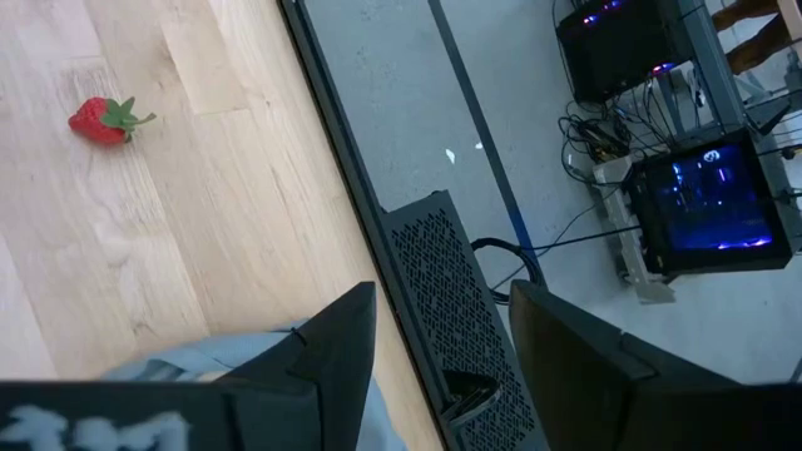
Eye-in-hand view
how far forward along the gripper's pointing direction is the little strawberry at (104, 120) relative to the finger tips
198 mm
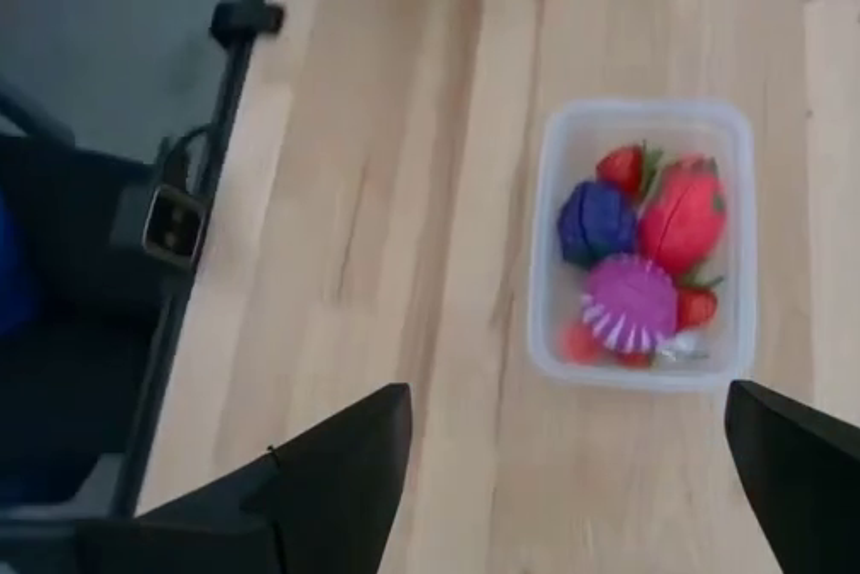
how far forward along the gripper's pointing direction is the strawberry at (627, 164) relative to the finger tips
263 mm
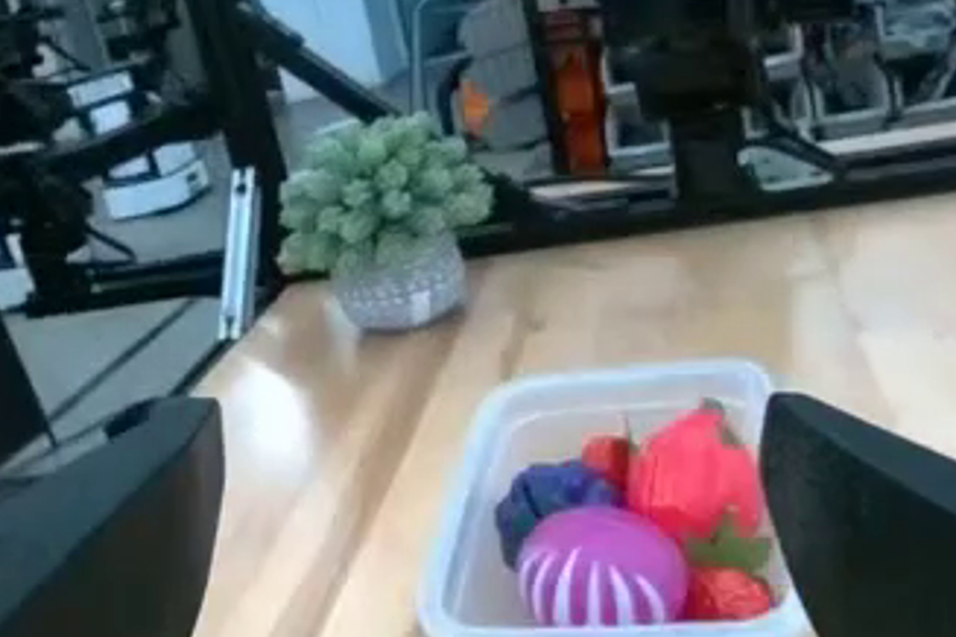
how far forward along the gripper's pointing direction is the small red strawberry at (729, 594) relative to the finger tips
159 mm
